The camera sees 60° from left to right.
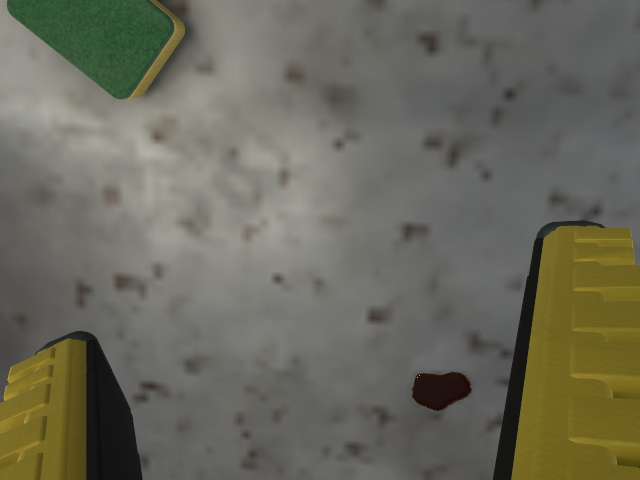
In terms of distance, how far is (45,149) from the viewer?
16.35 inches

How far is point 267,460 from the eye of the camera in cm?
48.4

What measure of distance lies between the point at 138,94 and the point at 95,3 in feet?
0.203

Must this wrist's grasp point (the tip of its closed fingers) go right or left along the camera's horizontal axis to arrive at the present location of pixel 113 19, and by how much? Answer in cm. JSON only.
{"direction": "left", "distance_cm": 13.2}

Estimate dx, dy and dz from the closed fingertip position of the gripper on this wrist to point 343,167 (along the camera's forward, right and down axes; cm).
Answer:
(26.7, 1.7, -7.5)

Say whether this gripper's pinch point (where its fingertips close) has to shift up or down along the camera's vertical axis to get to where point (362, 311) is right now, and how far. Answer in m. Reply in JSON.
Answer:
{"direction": "down", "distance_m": 0.034}

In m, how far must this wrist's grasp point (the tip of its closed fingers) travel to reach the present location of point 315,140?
0.279

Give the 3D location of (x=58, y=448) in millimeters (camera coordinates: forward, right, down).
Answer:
(95, -45, 36)

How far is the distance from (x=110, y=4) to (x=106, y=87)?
0.052m

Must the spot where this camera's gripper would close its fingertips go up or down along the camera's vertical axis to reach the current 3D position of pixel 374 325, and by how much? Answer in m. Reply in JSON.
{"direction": "down", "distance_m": 0.046}

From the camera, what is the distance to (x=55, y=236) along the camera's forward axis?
435 mm

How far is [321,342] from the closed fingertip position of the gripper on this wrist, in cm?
31.5

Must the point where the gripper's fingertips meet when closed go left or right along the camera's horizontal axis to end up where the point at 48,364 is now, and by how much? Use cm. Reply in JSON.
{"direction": "left", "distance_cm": 6.1}

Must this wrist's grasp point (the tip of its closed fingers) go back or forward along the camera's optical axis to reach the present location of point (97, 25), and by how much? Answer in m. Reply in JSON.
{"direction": "forward", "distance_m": 0.218}

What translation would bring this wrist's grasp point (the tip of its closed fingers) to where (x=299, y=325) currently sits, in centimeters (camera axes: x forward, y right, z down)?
(30.6, -1.6, 4.7)

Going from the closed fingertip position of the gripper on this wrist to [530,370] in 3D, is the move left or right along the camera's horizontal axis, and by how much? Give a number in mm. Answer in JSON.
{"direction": "right", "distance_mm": 33}

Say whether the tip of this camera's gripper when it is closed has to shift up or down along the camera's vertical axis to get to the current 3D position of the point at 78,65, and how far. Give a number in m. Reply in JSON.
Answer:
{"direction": "up", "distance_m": 0.137}

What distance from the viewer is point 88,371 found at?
0.399ft

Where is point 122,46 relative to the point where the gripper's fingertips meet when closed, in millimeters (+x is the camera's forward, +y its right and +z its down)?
(220, -128, -148)

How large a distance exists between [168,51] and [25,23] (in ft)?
0.296
